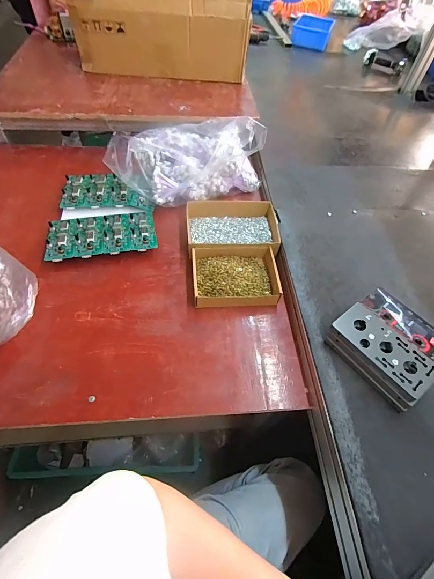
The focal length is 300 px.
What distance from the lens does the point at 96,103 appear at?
0.887m

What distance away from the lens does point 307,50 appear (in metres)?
1.497

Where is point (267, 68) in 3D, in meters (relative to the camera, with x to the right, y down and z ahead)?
(0.229, -0.995, 1.377)

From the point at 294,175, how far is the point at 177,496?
784 millimetres

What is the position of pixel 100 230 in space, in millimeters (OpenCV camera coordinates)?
(-262, -132, 681)

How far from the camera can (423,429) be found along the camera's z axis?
1.440 ft

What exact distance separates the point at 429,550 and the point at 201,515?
282 mm

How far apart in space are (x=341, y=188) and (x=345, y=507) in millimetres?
703

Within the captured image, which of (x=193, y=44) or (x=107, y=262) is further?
(x=193, y=44)

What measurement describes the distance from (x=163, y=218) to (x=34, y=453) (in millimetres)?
805

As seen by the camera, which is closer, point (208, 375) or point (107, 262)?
point (208, 375)

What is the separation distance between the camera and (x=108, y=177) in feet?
2.615

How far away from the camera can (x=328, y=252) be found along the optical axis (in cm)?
65.0

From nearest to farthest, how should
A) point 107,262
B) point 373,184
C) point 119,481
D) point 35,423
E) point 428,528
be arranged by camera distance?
point 119,481
point 428,528
point 35,423
point 107,262
point 373,184

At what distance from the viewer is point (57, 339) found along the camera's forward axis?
55.2 cm

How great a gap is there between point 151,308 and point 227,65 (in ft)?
2.860

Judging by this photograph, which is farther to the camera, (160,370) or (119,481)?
(160,370)

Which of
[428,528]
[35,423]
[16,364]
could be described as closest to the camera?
[428,528]

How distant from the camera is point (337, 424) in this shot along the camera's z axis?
1.434 feet

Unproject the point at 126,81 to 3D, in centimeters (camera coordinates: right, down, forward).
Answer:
(-29.3, -67.2, 99.7)

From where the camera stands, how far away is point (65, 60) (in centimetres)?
120.5

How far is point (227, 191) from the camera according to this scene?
2.621ft

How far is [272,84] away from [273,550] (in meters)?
1.583
